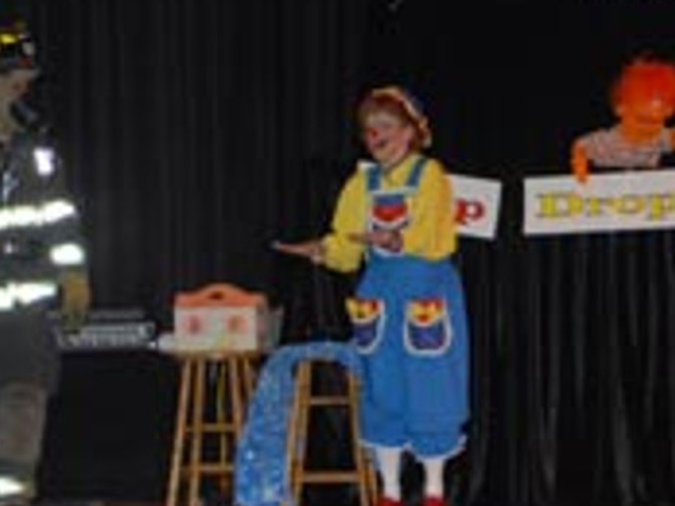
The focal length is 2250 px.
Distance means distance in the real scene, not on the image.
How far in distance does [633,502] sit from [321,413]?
1150 millimetres

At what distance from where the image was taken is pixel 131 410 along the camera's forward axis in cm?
838

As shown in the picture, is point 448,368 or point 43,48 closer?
point 448,368

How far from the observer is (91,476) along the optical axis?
836 centimetres

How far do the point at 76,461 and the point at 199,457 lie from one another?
0.64 metres

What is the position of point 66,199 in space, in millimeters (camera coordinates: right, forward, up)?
(-842, 7003, 168)

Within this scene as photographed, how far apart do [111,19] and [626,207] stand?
8.38 feet

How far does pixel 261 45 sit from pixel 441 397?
7.51ft

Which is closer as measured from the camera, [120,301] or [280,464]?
[280,464]

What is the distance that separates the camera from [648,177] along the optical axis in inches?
292

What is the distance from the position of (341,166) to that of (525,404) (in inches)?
41.0

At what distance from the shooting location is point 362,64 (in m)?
8.19

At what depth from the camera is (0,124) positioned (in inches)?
272

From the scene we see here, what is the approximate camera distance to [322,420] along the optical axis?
7.83m

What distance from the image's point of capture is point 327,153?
8.72 metres

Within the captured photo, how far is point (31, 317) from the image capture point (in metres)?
6.82

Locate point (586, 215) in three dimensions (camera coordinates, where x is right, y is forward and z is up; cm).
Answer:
(83, 746, 13)

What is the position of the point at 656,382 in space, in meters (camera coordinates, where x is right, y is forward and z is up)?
(1.05, 7.36, -0.43)

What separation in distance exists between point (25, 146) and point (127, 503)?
6.26 feet

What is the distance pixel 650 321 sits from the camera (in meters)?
7.37

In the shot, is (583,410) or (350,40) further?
(350,40)
